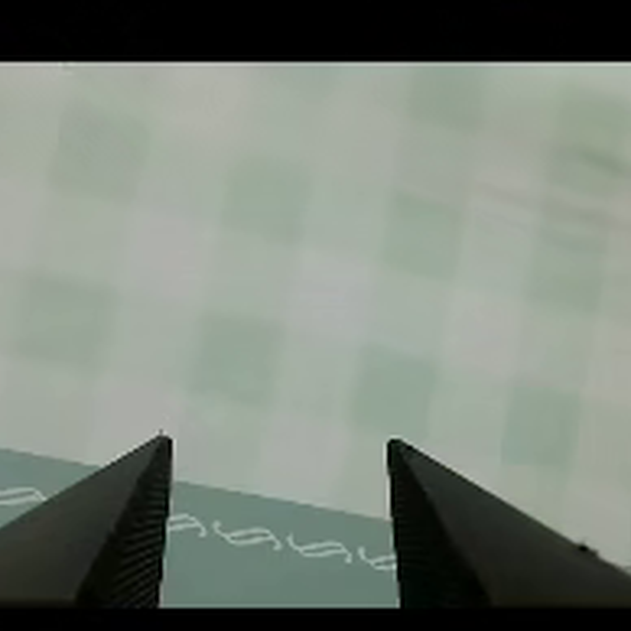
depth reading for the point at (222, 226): 0.367 metres.
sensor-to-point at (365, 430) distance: 0.371 metres.
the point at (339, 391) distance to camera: 0.371 metres.
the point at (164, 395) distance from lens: 0.353 metres.
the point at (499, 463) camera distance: 0.383 metres.
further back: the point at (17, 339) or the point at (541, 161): The point at (541, 161).
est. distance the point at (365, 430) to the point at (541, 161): 0.166 metres.
